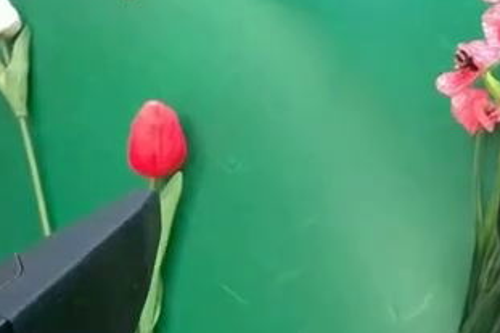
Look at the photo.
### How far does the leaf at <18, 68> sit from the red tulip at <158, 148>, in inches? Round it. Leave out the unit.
8

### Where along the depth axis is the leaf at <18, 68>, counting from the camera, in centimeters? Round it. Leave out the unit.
43

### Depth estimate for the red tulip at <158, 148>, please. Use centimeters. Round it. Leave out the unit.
31

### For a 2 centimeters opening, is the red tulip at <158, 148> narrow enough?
No

